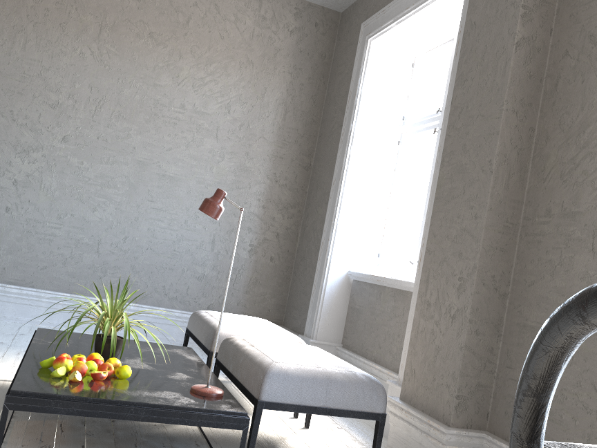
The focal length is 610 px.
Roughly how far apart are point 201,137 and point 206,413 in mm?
3509

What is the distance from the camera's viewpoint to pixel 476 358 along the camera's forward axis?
109 inches

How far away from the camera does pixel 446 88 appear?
14.6ft

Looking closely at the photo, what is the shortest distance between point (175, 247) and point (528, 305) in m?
3.37

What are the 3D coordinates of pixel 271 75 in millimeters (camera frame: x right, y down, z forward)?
(-244, -1358, 5614)

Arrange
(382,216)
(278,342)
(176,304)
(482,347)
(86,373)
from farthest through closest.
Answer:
(176,304), (382,216), (278,342), (482,347), (86,373)

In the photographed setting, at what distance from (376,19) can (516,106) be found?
237 centimetres

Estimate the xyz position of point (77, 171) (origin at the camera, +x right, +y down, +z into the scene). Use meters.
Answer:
(-1.82, -0.44, 5.06)

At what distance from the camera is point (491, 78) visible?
9.65 ft

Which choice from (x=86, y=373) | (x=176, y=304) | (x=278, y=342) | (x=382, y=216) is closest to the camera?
(x=86, y=373)

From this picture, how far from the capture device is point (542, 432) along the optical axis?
1.42 feet

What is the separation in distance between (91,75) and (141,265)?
1.64 meters

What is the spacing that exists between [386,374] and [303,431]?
0.96m

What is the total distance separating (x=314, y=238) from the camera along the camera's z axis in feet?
17.5

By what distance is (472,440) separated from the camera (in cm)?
270

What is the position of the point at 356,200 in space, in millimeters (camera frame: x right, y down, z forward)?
(472, -187, 4947)

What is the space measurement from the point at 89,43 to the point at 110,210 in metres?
1.39

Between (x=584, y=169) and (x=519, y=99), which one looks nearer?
(x=584, y=169)

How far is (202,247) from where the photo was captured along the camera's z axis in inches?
213

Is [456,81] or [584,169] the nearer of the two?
[584,169]

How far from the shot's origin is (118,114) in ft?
17.0

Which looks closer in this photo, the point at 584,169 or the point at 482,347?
the point at 584,169

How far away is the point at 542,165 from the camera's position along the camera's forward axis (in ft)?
9.12
